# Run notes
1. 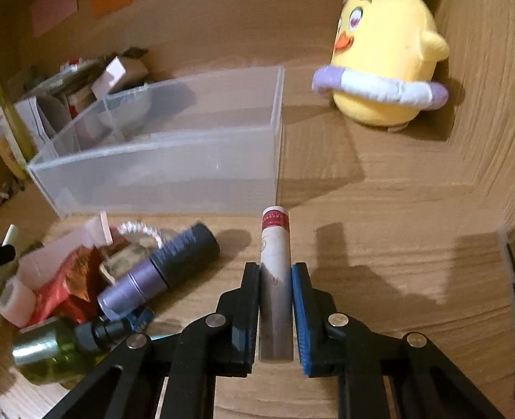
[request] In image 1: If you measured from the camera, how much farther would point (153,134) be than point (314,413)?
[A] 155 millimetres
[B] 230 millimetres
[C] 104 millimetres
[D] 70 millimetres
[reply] B
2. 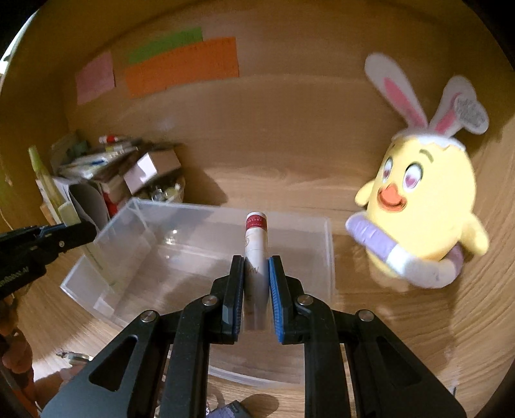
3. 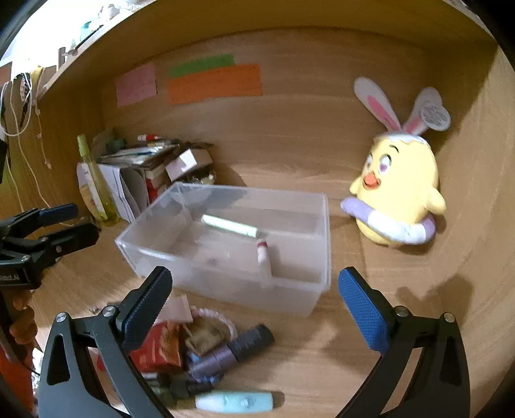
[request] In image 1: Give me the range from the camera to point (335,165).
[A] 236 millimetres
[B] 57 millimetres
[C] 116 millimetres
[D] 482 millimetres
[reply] A
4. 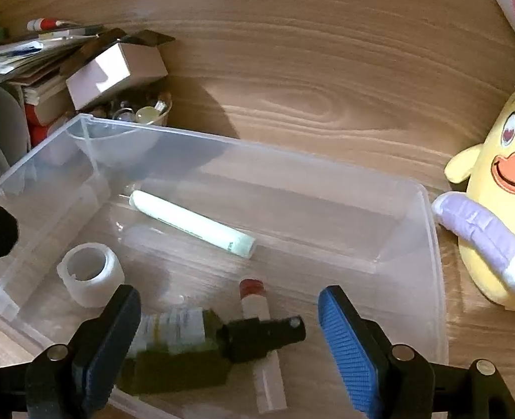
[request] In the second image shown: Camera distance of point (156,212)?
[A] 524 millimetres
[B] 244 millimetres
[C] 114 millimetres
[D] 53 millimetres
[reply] B
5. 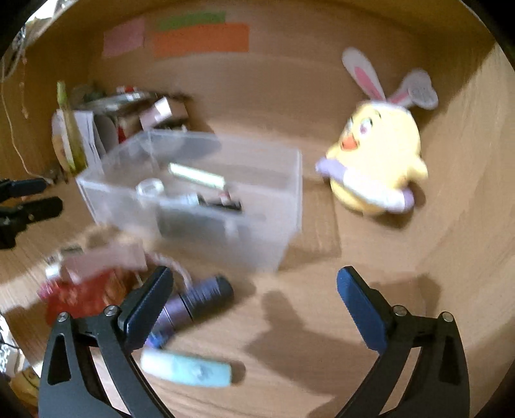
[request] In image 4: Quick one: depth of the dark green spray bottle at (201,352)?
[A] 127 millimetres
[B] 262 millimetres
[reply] A
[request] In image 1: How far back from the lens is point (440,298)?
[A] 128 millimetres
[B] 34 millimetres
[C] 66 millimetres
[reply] A
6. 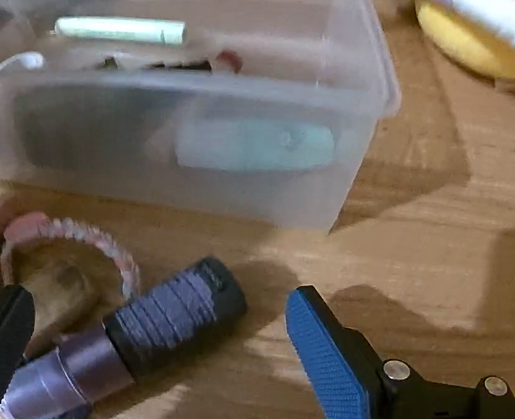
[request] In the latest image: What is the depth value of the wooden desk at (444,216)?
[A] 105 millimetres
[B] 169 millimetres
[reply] B
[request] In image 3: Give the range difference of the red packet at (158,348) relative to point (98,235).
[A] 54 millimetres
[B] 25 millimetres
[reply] B
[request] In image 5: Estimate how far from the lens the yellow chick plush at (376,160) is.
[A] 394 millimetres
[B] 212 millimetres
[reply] B
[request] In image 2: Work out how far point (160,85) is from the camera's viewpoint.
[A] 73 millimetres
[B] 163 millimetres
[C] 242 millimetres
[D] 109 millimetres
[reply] C
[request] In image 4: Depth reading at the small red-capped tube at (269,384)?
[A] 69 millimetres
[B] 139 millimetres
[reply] B
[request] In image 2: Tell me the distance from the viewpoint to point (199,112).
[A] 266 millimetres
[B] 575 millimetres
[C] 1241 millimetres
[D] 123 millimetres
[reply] A
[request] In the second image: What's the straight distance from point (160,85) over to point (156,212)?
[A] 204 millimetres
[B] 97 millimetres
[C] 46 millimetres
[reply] A
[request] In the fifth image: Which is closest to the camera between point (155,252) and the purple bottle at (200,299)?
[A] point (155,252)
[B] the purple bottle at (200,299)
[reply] B
